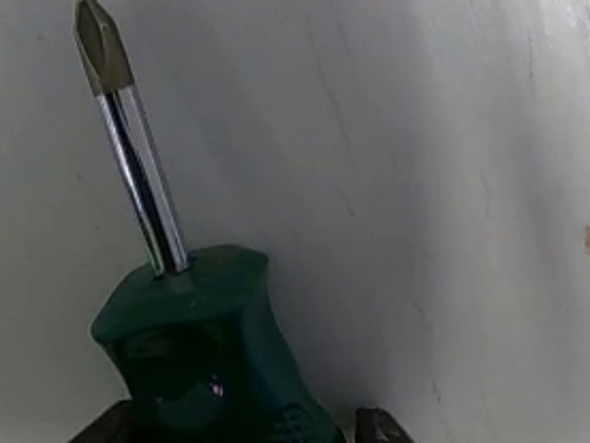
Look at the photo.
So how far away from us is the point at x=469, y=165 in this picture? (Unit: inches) 5 inches
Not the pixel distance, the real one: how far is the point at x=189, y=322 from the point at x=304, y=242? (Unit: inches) 1 inch
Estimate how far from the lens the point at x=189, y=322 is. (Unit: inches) 5 inches
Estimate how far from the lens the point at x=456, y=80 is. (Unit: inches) 5 inches
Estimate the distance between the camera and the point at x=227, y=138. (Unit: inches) 5 inches
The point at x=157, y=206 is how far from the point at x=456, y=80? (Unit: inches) 2 inches
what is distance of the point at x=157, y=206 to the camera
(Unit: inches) 5 inches
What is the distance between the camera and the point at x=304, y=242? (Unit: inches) 5 inches
